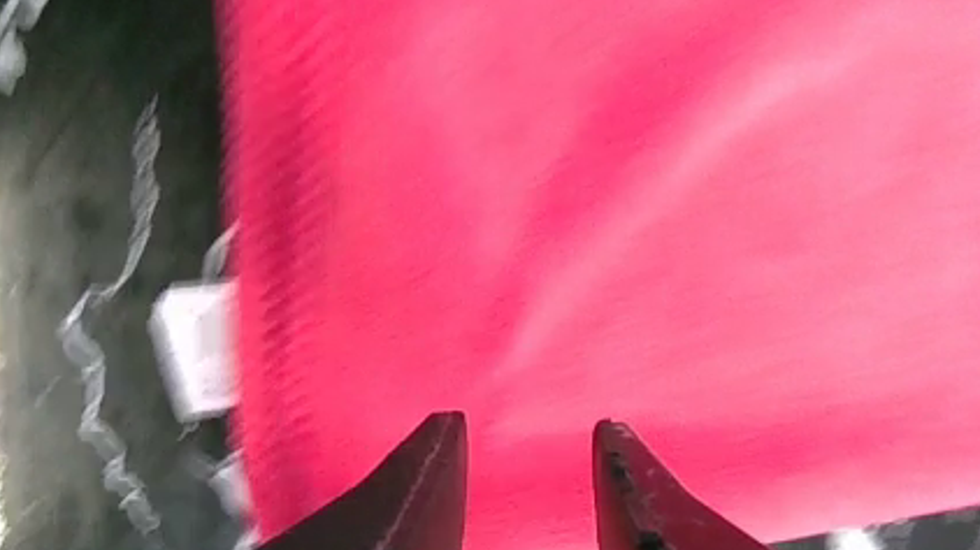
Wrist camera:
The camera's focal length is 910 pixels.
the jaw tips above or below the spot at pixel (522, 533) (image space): Above.
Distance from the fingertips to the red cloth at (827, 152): 11.0 cm.
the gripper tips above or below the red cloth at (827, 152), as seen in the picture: Below.
